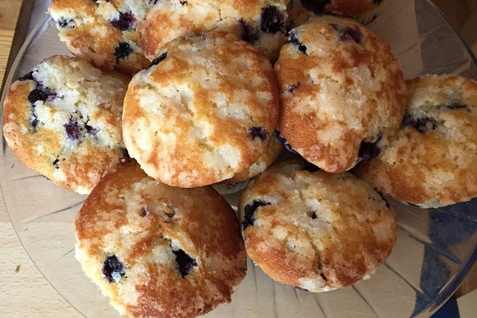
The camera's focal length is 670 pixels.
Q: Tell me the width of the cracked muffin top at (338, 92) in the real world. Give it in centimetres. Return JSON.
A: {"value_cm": 6.9}
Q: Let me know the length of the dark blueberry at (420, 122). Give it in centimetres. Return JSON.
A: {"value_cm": 1.6}
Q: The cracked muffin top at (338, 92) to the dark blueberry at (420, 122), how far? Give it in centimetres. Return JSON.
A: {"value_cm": 4.9}
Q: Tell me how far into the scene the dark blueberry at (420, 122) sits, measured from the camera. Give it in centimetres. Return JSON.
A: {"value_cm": 31.9}
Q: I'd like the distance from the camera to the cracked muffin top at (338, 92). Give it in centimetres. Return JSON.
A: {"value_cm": 29.7}
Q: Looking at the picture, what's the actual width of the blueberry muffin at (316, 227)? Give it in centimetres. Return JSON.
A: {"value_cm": 7.1}
